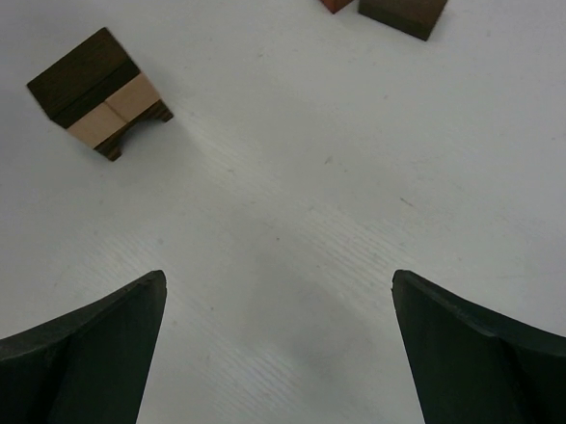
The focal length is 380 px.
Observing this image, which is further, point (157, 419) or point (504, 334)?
point (157, 419)

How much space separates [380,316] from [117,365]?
0.600 feet

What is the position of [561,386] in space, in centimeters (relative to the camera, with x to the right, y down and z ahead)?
(4.5, 2.8, 5.9)

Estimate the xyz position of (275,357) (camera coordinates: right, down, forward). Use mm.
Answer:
(-5, 95, 246)

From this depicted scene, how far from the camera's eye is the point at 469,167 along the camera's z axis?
0.871 feet

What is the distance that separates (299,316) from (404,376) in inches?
3.01

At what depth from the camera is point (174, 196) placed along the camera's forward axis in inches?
10.92

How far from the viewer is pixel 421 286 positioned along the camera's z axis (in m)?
0.12

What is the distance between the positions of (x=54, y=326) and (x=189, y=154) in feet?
0.68

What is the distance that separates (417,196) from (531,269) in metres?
0.09

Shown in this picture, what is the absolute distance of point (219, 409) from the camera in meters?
0.24

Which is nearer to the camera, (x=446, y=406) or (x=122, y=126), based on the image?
(x=446, y=406)

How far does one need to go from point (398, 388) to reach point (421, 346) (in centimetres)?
14.0

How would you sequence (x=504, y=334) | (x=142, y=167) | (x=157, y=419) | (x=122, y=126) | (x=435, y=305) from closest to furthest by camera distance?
(x=504, y=334), (x=435, y=305), (x=157, y=419), (x=122, y=126), (x=142, y=167)

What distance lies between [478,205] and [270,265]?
0.489 feet

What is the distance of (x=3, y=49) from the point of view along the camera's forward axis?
315 mm

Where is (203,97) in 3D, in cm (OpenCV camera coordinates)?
(-6.0, -8.7, 29.3)

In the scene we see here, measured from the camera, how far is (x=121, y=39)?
0.31m

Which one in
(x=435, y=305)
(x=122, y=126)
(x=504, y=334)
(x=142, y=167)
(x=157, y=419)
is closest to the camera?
(x=504, y=334)

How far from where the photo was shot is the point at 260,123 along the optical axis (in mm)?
285

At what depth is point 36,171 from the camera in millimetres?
287

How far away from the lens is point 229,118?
0.29 metres
